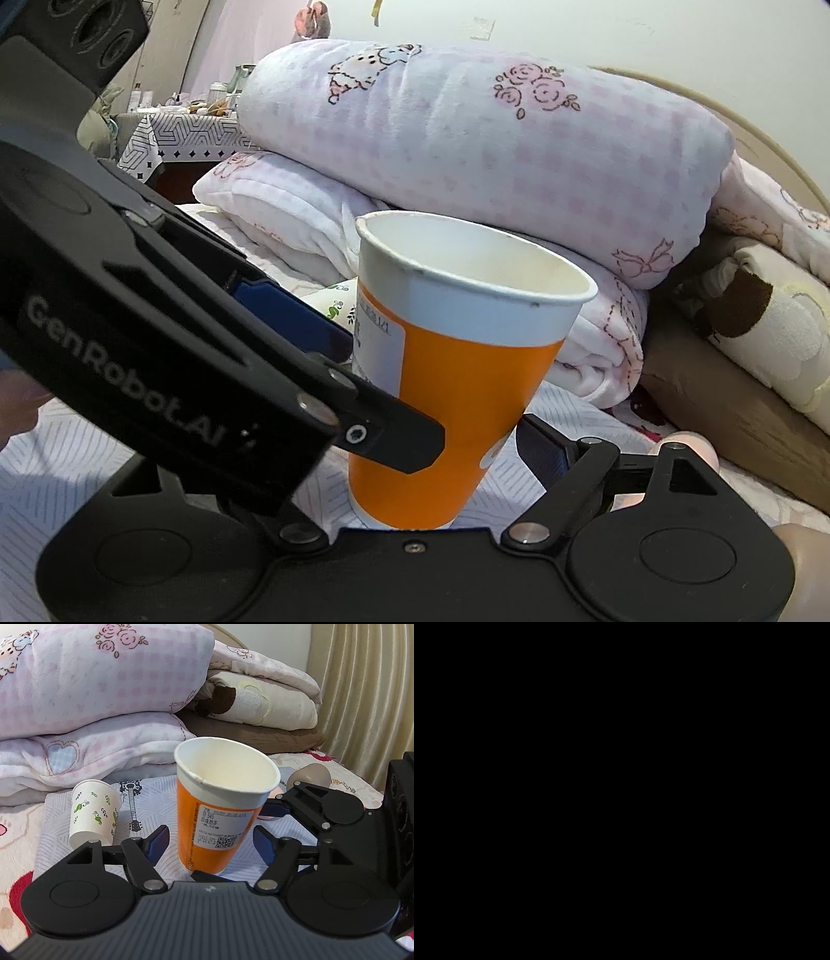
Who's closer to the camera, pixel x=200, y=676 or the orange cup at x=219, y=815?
Looks like the orange cup at x=219, y=815.
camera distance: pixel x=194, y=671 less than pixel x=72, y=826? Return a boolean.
false
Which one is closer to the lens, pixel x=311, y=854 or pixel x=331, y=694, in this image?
That would be pixel x=311, y=854.
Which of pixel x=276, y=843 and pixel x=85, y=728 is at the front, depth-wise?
It looks like pixel x=276, y=843 is nearer.
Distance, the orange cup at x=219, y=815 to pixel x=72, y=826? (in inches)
Just about 6.5 inches.
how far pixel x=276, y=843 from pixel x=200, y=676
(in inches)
It comes to 13.3 inches.
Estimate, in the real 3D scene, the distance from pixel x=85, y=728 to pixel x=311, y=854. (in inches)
approx 14.0 inches
